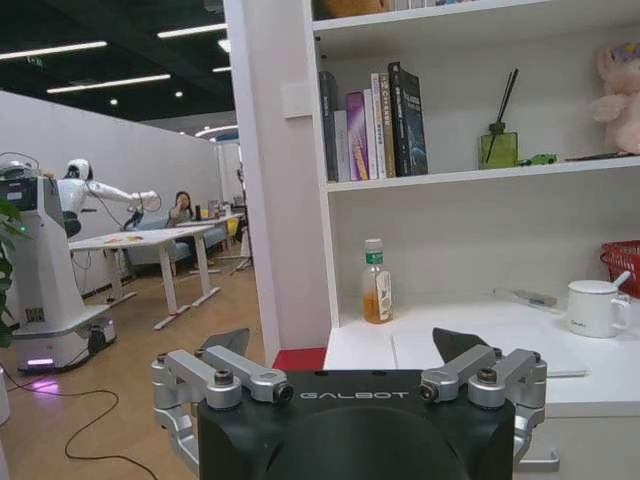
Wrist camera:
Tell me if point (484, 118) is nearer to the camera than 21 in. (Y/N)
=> N
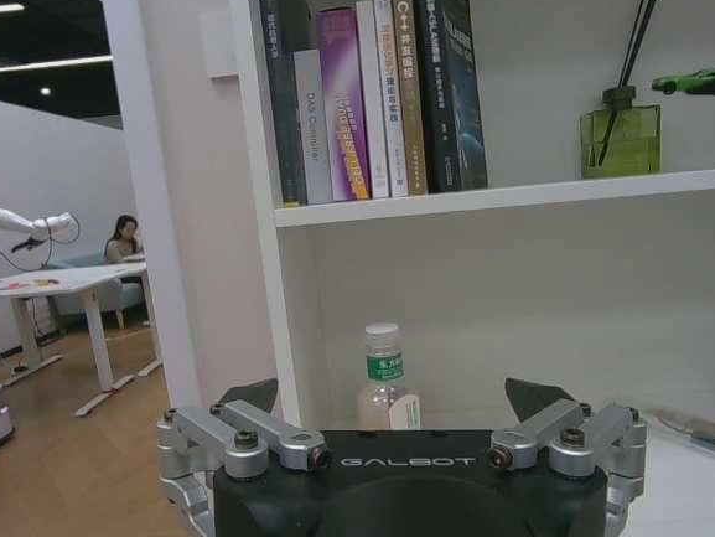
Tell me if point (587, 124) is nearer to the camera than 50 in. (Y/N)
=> Y
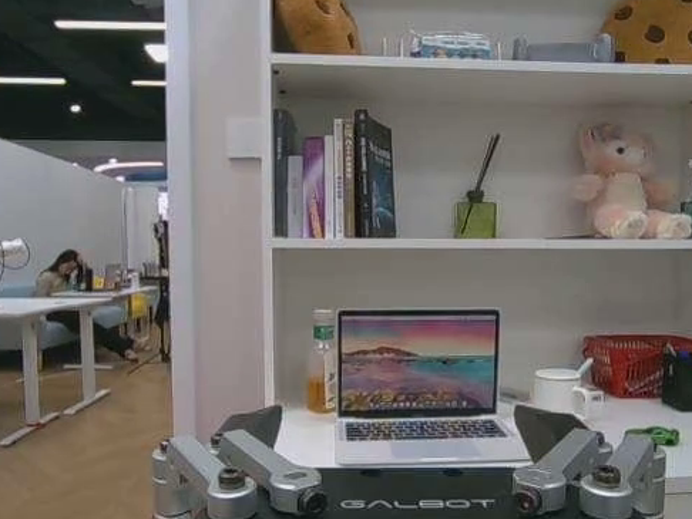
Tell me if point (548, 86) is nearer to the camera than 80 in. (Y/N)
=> Y
